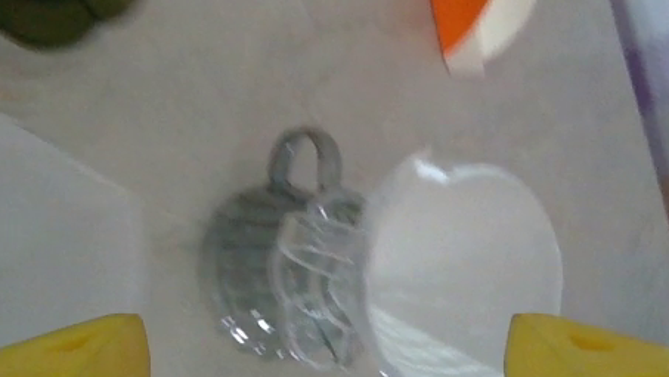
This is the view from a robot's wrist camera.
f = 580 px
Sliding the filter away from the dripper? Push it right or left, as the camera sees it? right
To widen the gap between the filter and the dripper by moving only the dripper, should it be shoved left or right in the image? left
